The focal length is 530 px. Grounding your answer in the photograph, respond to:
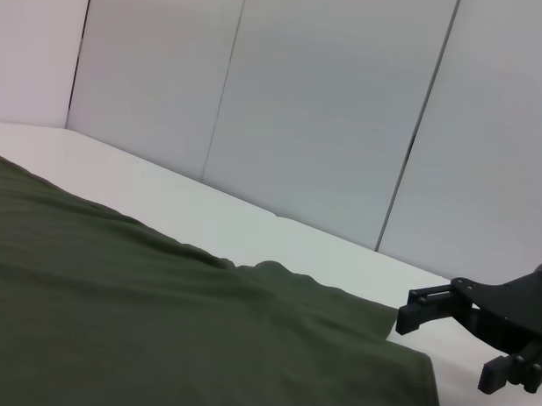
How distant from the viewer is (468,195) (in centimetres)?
79.5

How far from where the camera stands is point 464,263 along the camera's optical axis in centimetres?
80.5

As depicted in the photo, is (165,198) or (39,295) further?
(165,198)

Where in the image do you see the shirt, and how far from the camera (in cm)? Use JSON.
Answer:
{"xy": [168, 319], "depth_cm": 43.8}

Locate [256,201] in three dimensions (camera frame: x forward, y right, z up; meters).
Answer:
(0.969, -0.026, 0.003)

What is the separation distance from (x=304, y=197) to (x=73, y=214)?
407mm

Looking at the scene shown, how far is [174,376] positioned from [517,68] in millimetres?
643

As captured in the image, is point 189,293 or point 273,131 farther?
point 273,131

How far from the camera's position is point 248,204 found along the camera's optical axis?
3.122ft

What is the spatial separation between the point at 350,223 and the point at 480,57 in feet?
1.032

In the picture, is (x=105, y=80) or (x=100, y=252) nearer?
(x=100, y=252)

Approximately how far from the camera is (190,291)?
1.661 ft

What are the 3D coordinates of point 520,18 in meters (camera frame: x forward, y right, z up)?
(0.749, 0.343, 0.254)

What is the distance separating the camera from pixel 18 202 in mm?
634

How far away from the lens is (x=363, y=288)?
0.662 m

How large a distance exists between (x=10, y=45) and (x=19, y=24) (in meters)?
0.044

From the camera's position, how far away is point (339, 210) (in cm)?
89.2

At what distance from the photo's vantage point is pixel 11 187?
0.676 metres
